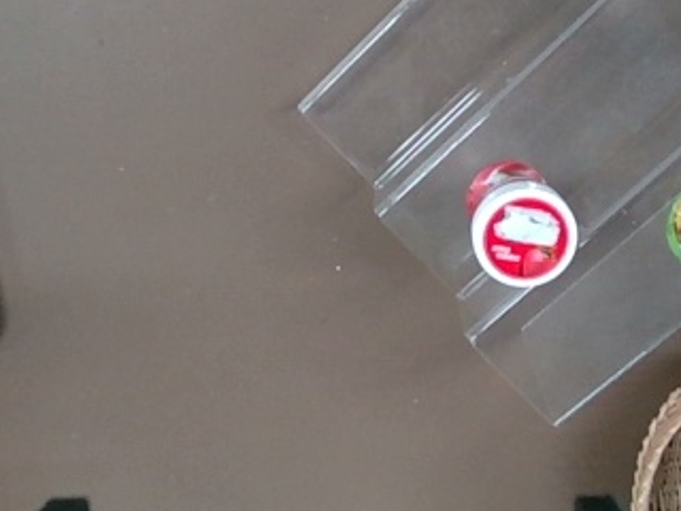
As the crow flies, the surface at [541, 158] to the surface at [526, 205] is 20.2 cm.
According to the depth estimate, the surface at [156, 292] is 62.8 cm from the camera.
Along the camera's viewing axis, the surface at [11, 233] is 62.4 cm out.
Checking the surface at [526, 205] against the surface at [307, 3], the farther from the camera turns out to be the surface at [307, 3].
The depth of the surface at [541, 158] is 57.4 cm.
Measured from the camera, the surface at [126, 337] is 64.2 cm away.
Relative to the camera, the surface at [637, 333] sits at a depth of 56.3 cm.
